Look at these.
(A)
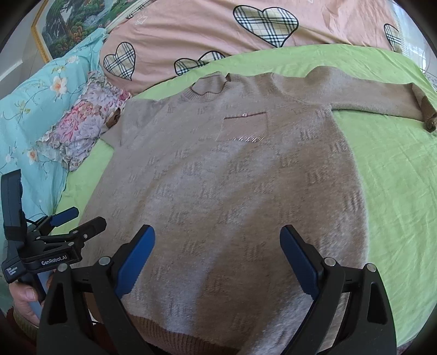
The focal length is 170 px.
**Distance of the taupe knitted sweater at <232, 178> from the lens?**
Roughly 0.204m.

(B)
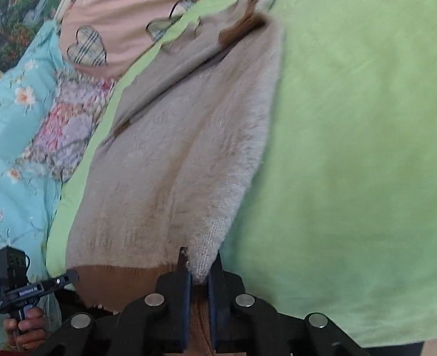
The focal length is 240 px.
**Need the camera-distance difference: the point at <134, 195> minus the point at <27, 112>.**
Roughly -0.408m.

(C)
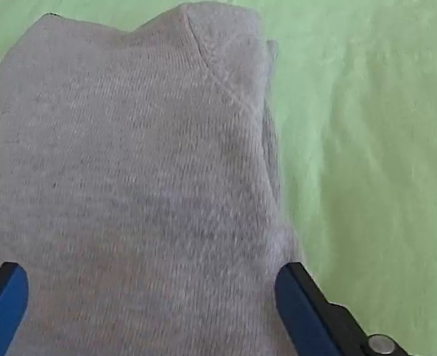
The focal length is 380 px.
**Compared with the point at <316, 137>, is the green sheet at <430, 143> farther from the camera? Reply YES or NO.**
NO.

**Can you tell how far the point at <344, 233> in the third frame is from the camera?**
Roughly 0.203m.

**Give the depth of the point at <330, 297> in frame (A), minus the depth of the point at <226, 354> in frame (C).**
-0.097m.

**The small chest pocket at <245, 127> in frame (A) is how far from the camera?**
Roughly 0.259m.

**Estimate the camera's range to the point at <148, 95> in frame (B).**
Roughly 0.372m.

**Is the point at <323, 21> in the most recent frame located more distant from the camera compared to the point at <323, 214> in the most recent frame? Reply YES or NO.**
YES.

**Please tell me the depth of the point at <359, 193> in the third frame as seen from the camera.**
Roughly 0.216m.

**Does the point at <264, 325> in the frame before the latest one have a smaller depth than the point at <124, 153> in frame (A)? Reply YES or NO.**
YES.

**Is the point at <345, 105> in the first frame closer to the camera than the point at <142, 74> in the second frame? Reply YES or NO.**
YES.

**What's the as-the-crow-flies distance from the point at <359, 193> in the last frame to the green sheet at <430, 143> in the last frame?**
Roughly 0.062m.

